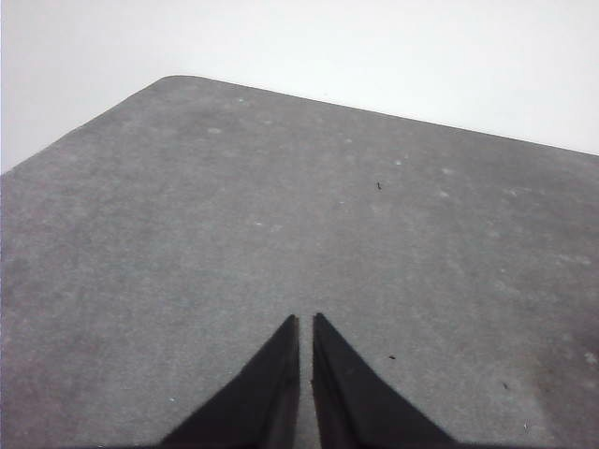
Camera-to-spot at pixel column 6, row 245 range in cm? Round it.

Approximately 31 centimetres

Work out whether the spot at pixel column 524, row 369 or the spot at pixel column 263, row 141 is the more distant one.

The spot at pixel column 263, row 141

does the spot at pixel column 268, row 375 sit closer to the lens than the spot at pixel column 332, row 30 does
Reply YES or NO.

YES

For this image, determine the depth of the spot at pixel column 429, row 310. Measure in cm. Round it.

Approximately 32 centimetres

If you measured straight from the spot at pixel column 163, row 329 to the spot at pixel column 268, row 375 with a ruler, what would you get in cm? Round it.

Approximately 20 centimetres

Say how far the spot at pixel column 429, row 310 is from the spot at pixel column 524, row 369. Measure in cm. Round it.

Approximately 7 centimetres

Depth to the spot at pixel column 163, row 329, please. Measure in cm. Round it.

Approximately 27 centimetres

